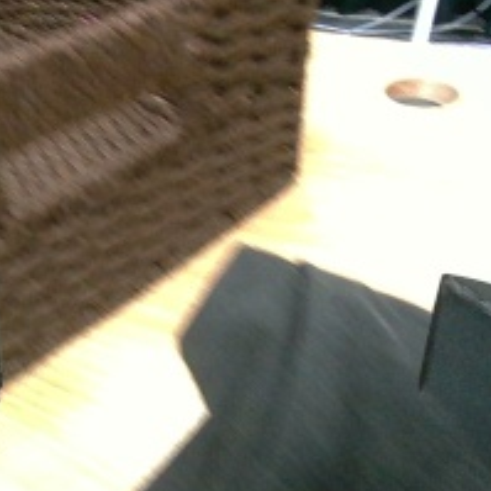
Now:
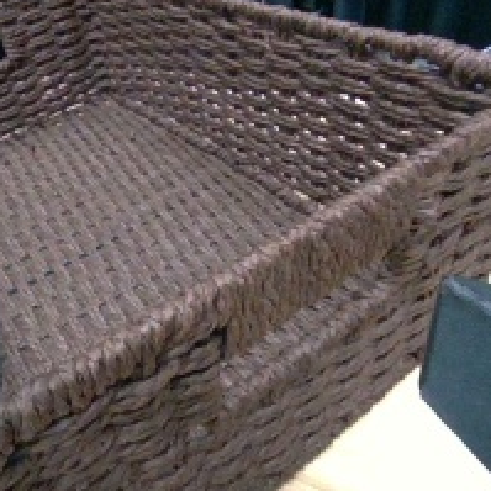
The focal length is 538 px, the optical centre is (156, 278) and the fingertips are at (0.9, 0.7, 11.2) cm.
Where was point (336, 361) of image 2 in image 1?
[133, 196]
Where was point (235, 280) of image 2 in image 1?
out of view
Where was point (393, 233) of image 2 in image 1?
[157, 63]
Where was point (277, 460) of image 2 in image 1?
[89, 291]
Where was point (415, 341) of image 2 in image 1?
[225, 199]
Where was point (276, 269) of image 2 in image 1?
[29, 72]
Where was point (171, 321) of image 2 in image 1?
out of view
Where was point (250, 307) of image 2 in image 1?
[7, 105]
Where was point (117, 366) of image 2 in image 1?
out of view
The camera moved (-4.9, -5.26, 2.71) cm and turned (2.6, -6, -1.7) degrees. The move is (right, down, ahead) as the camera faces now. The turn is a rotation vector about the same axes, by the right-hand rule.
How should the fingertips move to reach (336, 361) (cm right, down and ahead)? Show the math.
Same point in image 1: (133, 196)
Lens distortion: small
With the camera's turn undone = (133, 196) rotated by (-2.6, 6, 1.7) degrees = (191, 221)
Shift in x = 191 - 336 = -145 px
Pixels from centre = 191 - 156 = 35 px
Depth = (focal length * move right - pixels from centre * move ahead) / shift = (538 * (-4.9) - 35 * 2.71) / (-145) = (-2636.2 - 94.85) / (-145) = -2731.05 / (-145) = 18.8 cm
Right of the camera = (x - centre x) * depth / focal length = (336 - 156) * 18.8 / 538 = 6.3 cm
Down from the camera = (y - centre y) * depth / focal length = (361 - 278) * 18.8 / 538 = 2.9 cm
Offset = (right, down, depth) - fingertips = (6.3, 2.9, 18.8) - (0.9, 0.7, 11.2) = (5.4, 2.2, 7.6) cm
If I closed now, would that point be between the fingertips? no
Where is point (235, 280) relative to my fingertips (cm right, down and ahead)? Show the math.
Same point in image 1: out of view, so can't triangulate
Depth by eye: about 13.7 cm
Right of the camera = (x - centre x) * depth / focal length = (235 - 156) * 13.7 / 538 = 2.0 cm
Down from the camera = (y - centre y) * depth / focal length = (280 - 278) * 13.7 / 538 = 0.1 cm
Offset = (right, down, depth) - fingertips = (2.0, 0.1, 13.7) - (0.9, 0.7, 11.2) = (1.1, -0.6, 2.5) cm
If I closed now, would that point be between the fingertips? no
